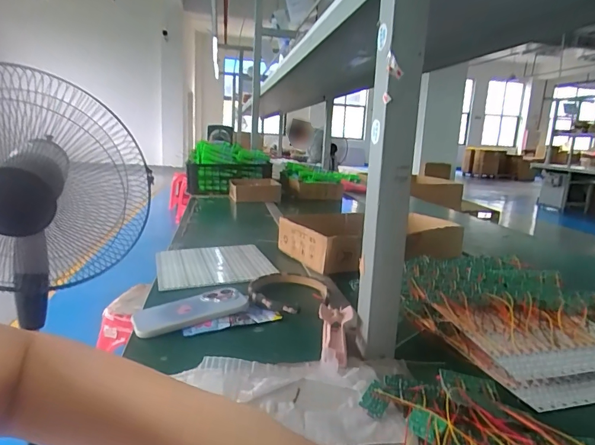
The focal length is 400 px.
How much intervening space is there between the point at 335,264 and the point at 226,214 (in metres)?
0.843

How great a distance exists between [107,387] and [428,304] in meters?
0.451

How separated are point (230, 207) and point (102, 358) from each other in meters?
1.289

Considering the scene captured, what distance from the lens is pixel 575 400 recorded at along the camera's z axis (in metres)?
0.453

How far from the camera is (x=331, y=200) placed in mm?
1773

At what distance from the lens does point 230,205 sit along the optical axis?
1.599 meters

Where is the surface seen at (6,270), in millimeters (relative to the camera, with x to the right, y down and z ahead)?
(-565, 93, 788)

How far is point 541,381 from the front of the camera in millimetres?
484

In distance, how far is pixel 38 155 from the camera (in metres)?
0.772

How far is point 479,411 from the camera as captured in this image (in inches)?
15.17

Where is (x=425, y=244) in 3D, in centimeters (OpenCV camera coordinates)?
(31.6, 5.5, 100.2)

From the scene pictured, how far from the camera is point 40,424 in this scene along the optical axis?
0.999ft

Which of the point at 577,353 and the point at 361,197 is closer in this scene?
the point at 577,353

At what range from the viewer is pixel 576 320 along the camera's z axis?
1.977 feet

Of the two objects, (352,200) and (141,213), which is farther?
(352,200)

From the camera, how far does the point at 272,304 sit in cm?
63.0

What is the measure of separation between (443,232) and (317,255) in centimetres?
35.2

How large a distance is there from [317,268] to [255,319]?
0.815 feet

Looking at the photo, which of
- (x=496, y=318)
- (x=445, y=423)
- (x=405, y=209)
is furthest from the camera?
(x=496, y=318)

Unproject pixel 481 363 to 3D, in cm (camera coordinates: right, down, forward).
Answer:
(23.9, 18.3, 52.6)

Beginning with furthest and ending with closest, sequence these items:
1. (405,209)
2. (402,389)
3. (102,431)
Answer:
(405,209), (402,389), (102,431)

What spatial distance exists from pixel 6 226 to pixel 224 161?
1.171 m
